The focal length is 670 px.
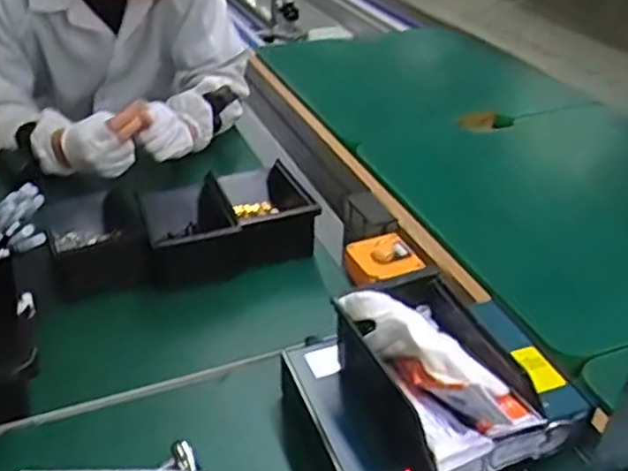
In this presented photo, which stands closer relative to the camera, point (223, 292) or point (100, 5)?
point (223, 292)

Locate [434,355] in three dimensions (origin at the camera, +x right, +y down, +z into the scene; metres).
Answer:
(0.093, 0.093, 0.522)

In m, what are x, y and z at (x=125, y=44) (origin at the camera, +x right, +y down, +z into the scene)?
(-0.306, -0.311, 1.063)

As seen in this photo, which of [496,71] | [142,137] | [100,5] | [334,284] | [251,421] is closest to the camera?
[251,421]

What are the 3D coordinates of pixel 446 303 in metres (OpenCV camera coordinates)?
(0.116, 0.060, 0.592)

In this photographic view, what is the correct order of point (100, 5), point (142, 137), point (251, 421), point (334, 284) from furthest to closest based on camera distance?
point (100, 5), point (142, 137), point (334, 284), point (251, 421)

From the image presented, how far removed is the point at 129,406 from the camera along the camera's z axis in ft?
2.107

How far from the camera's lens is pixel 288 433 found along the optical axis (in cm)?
61.7

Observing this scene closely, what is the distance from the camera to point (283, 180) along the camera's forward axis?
0.901 metres

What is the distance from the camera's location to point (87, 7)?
1.012 meters

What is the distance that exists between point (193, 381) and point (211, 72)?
24.78 inches

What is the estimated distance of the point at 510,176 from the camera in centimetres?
156.9

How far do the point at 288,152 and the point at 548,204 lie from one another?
63.7 cm

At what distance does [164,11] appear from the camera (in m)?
1.078

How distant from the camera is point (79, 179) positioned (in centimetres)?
107.4

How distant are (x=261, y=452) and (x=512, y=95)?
1.095m

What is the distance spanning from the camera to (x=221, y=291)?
816mm

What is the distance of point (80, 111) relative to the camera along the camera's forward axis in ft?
3.686

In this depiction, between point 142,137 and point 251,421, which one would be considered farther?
point 142,137

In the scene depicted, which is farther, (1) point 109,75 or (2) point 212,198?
(1) point 109,75

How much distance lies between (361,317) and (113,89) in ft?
2.435

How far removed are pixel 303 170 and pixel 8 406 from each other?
678 millimetres

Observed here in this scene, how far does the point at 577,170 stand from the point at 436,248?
0.667m
